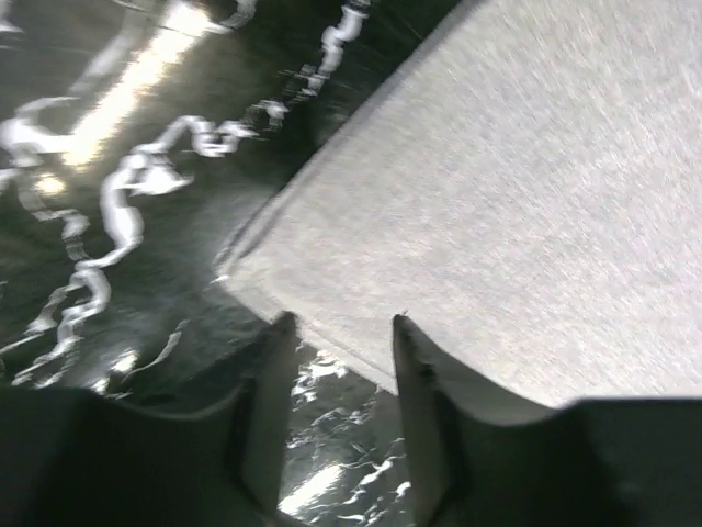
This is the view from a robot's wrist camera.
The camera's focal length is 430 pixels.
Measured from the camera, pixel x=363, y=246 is 222mm away.
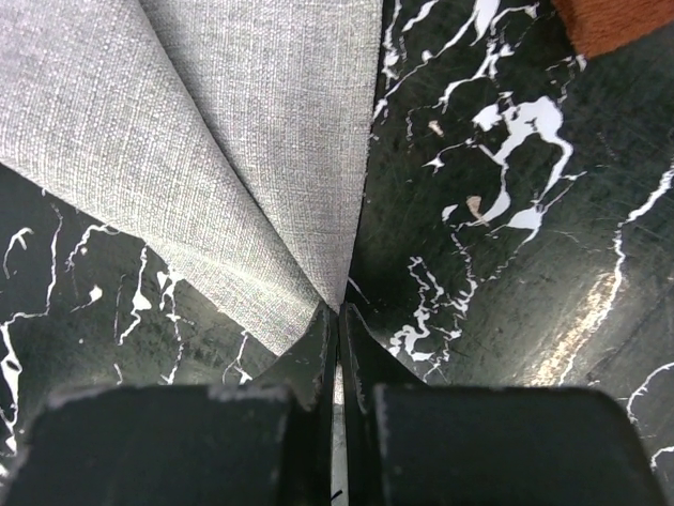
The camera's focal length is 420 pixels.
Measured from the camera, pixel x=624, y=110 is 117mm away.
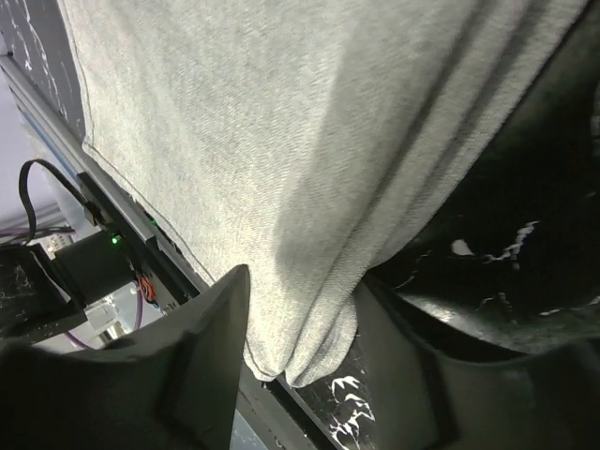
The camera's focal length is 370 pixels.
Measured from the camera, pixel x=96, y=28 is 217mm away.
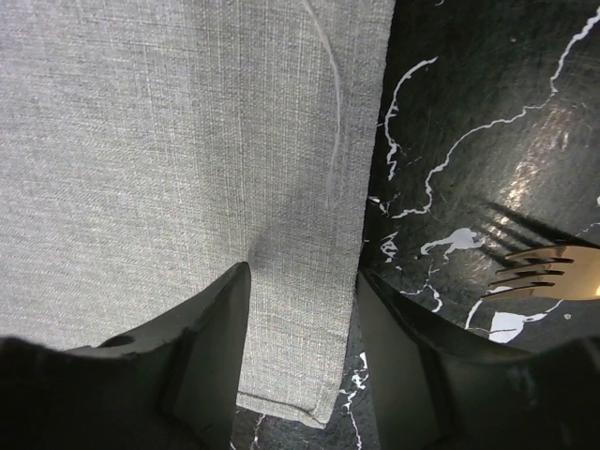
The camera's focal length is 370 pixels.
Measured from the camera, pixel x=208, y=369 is 87mm away.
